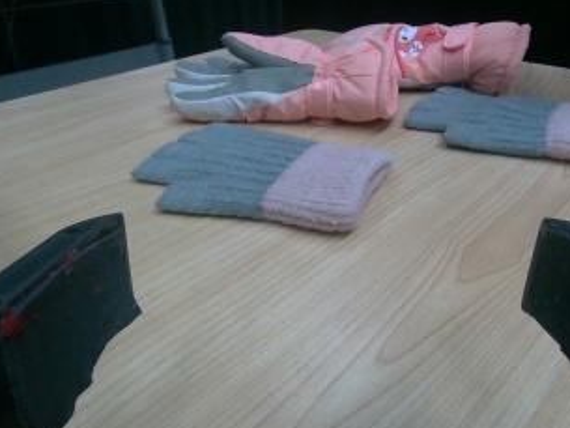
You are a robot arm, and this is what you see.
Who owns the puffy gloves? Can't tell from the photo.
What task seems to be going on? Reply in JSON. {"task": "picking up or sorting gloves on a table"}
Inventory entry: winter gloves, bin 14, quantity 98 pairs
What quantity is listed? 98 pairs
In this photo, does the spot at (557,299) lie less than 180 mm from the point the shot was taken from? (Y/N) Y.
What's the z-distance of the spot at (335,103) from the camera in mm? 309 mm.
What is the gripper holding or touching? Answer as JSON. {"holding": null, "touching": null}
